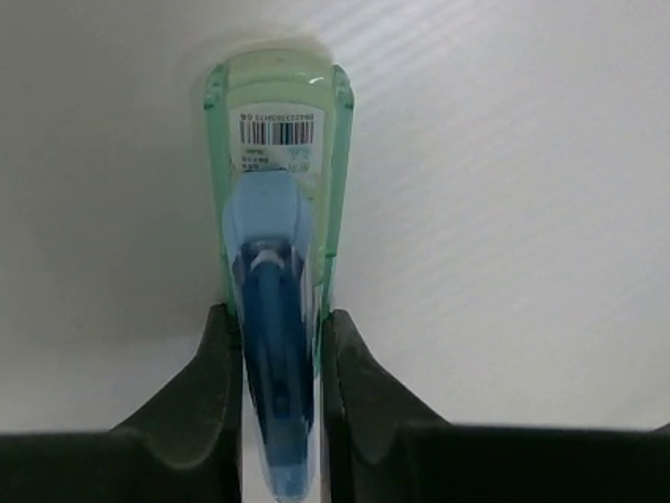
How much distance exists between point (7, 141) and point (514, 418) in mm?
165

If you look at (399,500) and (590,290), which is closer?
(399,500)

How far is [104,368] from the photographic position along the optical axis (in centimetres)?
14.7

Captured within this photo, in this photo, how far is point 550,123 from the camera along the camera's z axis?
138 millimetres

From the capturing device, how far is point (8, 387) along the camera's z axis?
144 millimetres

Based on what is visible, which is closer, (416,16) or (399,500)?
(399,500)

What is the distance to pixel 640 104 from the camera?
0.462 ft

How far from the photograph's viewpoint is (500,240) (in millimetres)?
154

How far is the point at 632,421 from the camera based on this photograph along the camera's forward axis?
21.8 cm

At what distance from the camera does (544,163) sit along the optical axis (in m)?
0.144

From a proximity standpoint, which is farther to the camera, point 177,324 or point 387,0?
point 177,324

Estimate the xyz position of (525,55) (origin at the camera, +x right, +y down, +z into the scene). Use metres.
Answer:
(0.039, -0.040, 0.126)

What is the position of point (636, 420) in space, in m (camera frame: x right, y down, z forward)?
(0.102, 0.057, 0.218)

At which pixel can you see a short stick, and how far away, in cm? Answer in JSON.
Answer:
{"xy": [278, 205], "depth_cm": 11.5}

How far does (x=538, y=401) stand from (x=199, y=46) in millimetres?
150

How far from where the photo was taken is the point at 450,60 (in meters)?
0.123

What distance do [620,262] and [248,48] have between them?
0.116m

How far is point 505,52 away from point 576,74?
1.8 centimetres
